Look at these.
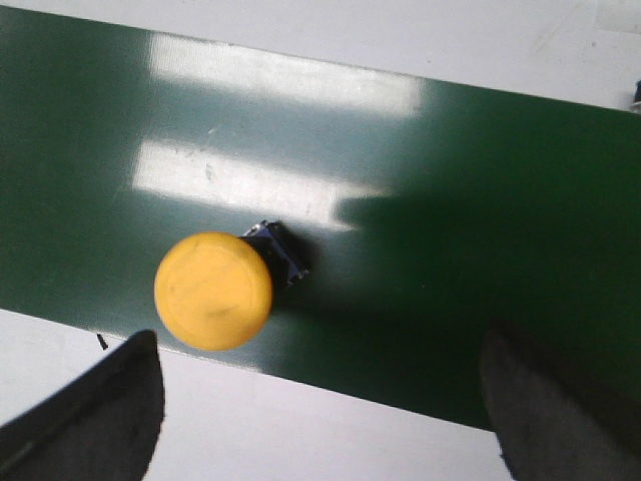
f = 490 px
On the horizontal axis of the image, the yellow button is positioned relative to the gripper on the left.
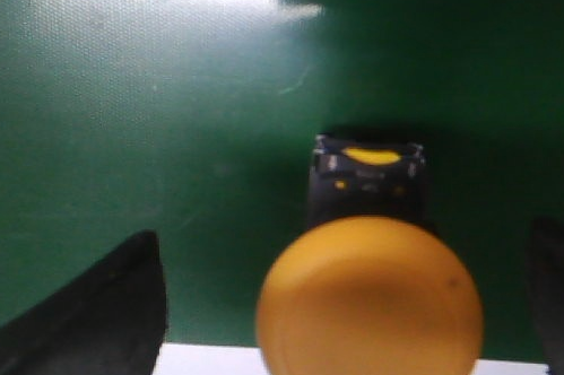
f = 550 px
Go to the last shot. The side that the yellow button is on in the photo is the right.
